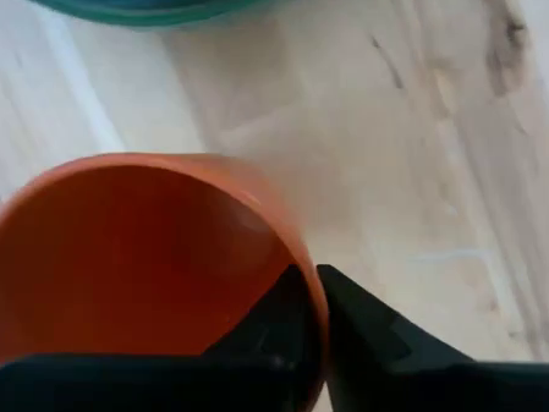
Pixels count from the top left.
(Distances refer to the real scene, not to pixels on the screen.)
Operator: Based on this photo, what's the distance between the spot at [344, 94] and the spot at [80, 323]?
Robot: Roughly 13.0 centimeters
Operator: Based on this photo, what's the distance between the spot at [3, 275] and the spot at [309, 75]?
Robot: Roughly 13.1 centimeters
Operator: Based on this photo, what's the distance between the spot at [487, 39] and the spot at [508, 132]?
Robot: Roughly 3.8 centimeters
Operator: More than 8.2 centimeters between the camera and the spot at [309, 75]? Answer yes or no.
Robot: Yes
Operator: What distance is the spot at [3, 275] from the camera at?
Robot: Roughly 9.6 centimeters
